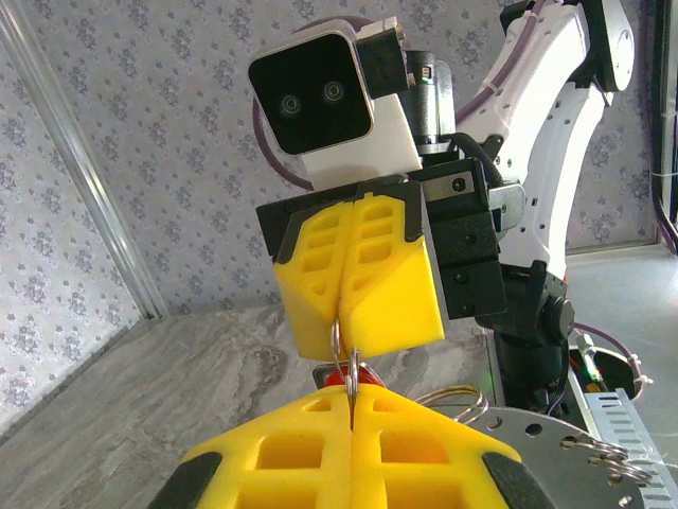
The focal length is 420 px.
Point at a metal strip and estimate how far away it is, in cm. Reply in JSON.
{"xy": [40, 82], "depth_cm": 77.4}
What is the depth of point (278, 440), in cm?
7.1
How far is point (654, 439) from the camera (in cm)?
37.5
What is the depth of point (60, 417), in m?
0.642
